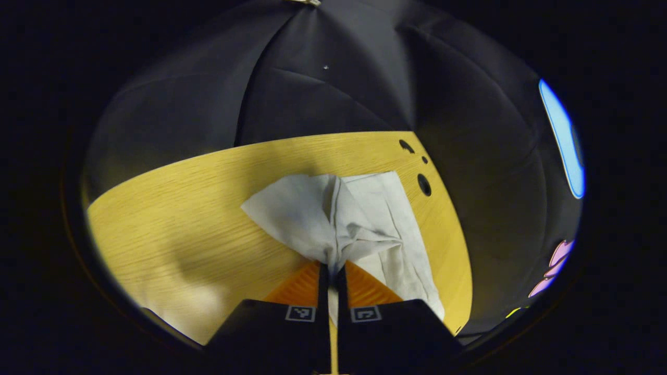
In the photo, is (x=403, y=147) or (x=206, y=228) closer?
(x=206, y=228)

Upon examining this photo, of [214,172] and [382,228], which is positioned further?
[382,228]

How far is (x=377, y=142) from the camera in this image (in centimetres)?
26.5

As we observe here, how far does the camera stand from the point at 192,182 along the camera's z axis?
102mm

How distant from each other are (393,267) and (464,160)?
0.359 metres

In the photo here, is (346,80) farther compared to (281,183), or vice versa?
(346,80)

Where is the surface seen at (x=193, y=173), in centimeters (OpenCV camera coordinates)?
(-11.9, -1.6, 10.5)

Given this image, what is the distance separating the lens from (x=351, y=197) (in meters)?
0.167

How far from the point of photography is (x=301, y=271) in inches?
4.09

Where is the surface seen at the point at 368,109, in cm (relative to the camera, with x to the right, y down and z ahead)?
(10.0, -25.8, 41.3)

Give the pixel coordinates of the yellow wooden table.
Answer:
(182, 219)

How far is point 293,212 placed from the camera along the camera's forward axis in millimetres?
125

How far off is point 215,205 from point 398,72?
45.1cm

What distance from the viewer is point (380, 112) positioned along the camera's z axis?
408mm

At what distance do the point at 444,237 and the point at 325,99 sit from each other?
18.97 inches

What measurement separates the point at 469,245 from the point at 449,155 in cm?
32.5

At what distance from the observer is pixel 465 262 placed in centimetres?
33.3

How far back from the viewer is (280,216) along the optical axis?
0.121 metres
